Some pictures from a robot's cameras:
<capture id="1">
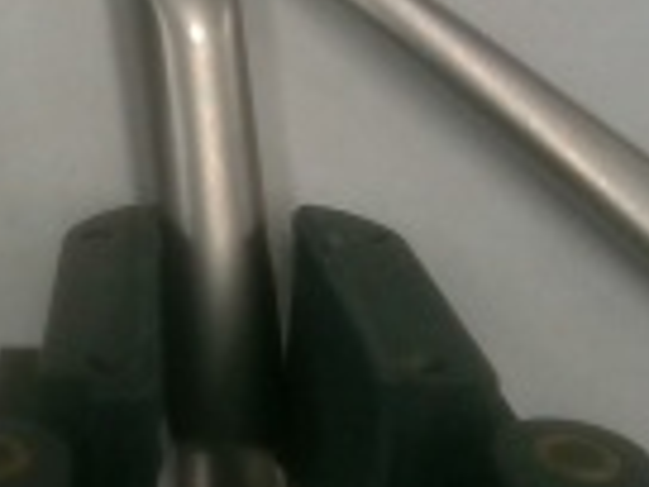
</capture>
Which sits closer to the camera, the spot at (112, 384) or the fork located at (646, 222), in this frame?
The spot at (112, 384)
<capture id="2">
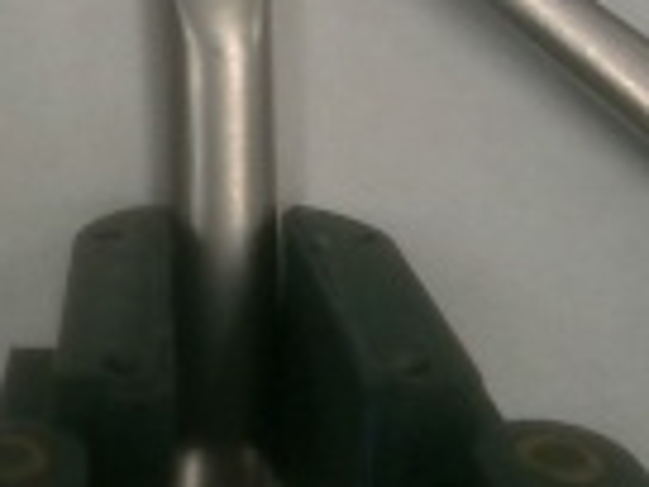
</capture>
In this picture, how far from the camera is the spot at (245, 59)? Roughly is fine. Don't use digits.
Ten centimetres
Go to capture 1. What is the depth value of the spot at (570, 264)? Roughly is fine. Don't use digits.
Twelve centimetres
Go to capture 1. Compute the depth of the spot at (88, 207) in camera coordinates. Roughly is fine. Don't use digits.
Eleven centimetres
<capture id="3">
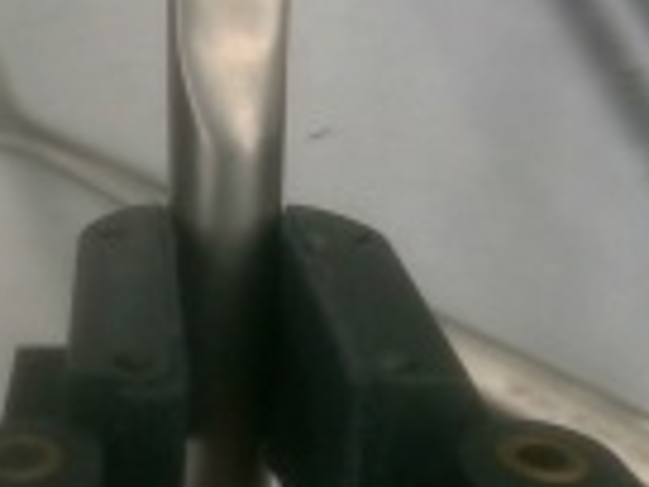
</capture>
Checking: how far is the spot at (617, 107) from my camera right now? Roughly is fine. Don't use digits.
Nineteen centimetres
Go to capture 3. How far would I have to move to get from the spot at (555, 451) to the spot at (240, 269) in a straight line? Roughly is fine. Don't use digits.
Three centimetres
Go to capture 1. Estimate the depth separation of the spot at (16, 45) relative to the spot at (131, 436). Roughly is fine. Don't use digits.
Four centimetres
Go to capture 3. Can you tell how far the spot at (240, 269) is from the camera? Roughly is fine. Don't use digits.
Nine centimetres
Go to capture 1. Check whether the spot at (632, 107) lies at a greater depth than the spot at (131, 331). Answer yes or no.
Yes
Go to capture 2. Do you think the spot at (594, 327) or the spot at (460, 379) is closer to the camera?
The spot at (460, 379)
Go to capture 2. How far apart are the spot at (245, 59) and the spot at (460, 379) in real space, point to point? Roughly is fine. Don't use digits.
Four centimetres
